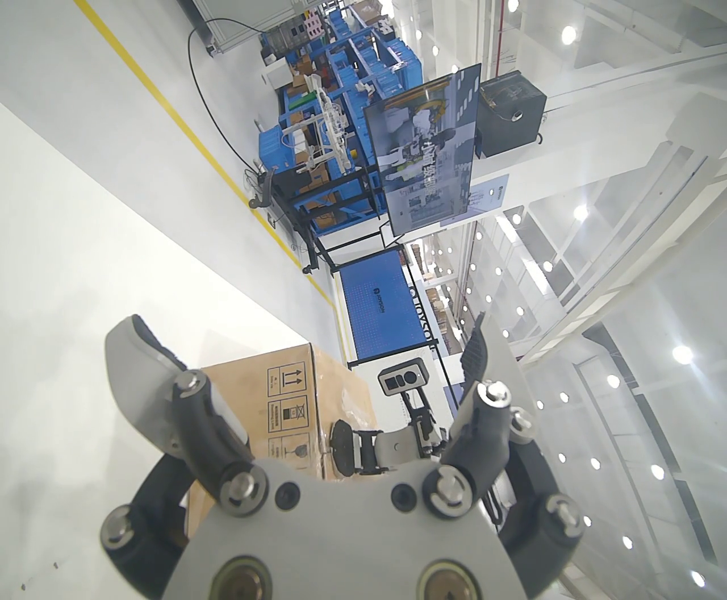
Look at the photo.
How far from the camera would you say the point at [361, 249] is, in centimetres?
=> 397.0 centimetres.
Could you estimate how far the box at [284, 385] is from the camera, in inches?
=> 12.2 inches.
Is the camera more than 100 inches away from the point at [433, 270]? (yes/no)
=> Yes.
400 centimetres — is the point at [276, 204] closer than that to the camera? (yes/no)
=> Yes.
